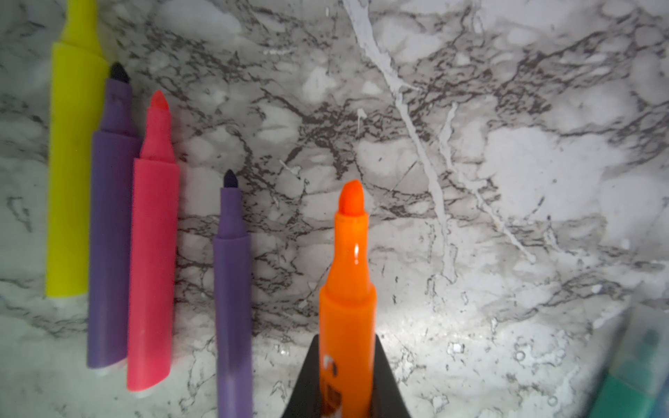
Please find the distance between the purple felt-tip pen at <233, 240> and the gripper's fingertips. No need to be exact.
Approximately 60 millimeters.
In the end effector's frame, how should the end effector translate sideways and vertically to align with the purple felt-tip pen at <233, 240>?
The in-plane displacement from the gripper axis to the purple felt-tip pen at <233, 240> amounts to 45 millimeters left and 35 millimeters up.
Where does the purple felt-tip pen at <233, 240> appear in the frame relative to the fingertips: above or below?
The purple felt-tip pen at <233, 240> appears above the fingertips in the frame.
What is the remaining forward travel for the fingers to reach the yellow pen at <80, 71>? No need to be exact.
Around 40 millimeters to go.
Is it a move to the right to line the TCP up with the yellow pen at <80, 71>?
no
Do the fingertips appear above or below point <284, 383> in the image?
The fingertips appear above point <284, 383> in the image.
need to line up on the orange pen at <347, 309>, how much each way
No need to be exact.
The move is 1 millimeter right and 43 millimeters up.
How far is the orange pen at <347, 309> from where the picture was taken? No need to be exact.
Estimated at 57 millimeters.
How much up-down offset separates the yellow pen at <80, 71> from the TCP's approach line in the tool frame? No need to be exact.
93 millimeters up relative to the gripper axis.
